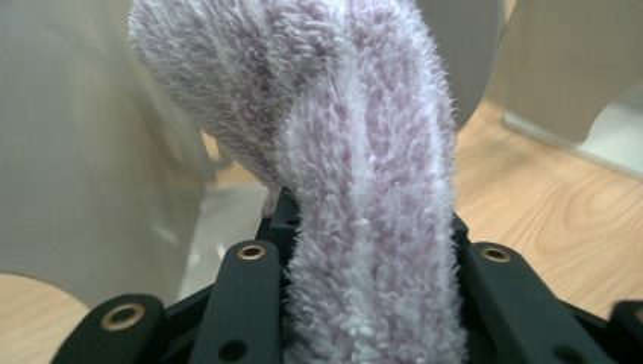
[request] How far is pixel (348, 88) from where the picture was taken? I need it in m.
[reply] 0.075m
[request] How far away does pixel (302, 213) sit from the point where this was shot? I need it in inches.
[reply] 3.1in
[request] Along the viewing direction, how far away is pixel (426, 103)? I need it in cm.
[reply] 7.5cm
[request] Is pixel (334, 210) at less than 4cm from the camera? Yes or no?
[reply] No
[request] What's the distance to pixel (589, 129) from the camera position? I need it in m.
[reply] 0.253m
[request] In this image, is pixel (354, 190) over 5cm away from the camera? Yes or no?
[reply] Yes
